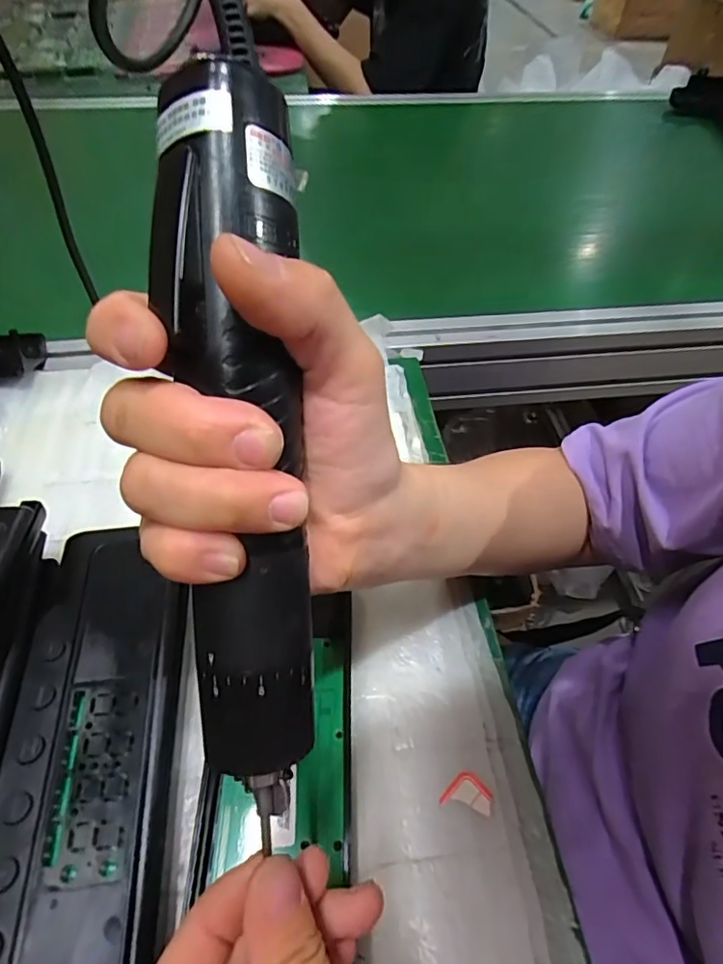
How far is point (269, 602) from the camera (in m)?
0.140
